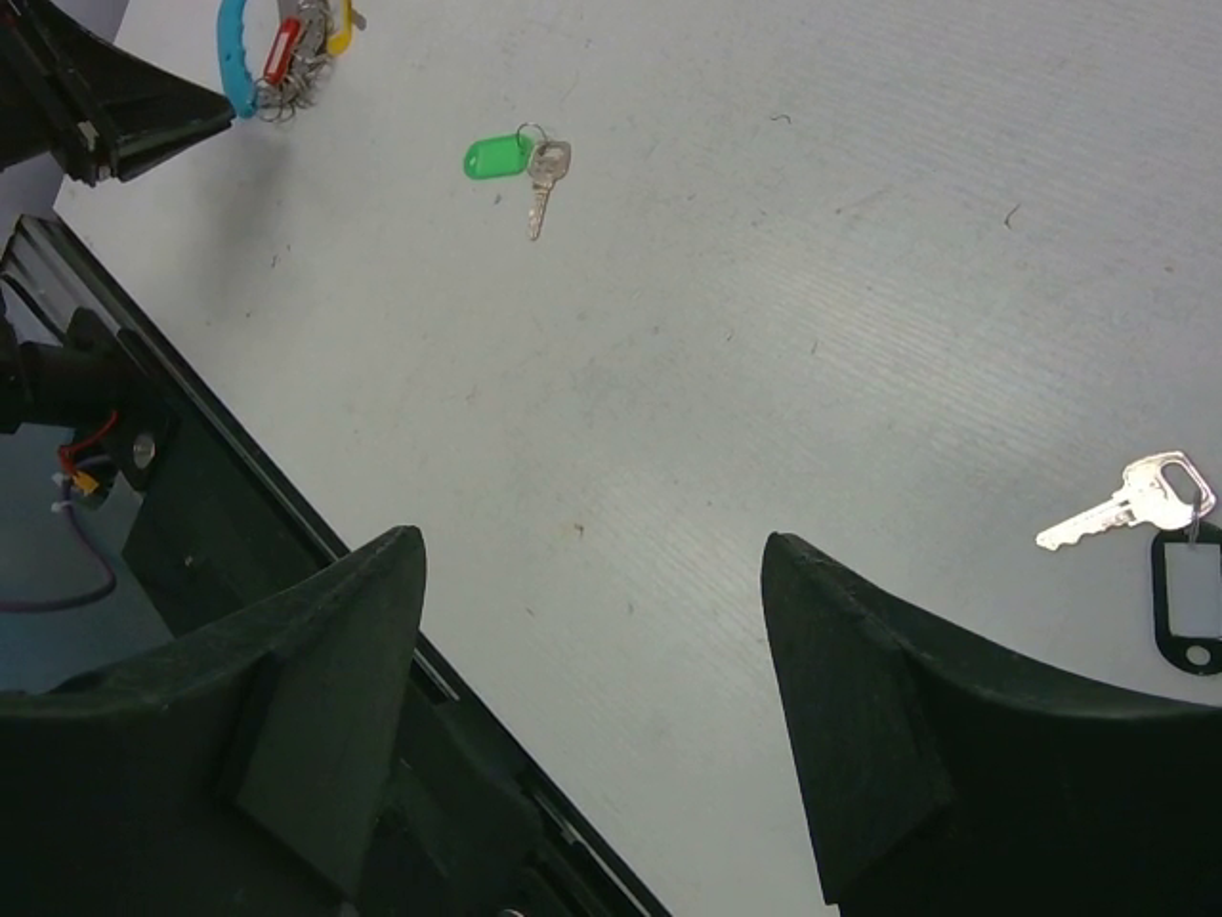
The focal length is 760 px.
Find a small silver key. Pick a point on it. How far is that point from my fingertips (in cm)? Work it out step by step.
Where the fingertips would meet: at (592, 550), depth ≈ 14.9 cm
Small silver key: at (554, 153), depth ≈ 39.8 cm
Ahead = object depth - fingertip depth = 39.8 - 14.9 = 24.9 cm
Right of the fingertips ≈ -2.5 cm
Down from the fingertips ≈ -17.9 cm
Straight-line distance = √(ahead² + right² + down²) = √(24.9² + (-2.5)² + (-17.9)²) = 30.8 cm
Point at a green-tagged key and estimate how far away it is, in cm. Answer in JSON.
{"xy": [493, 157], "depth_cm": 42.0}
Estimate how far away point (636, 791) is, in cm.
33.8
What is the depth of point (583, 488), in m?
0.368
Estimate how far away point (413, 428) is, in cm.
43.4
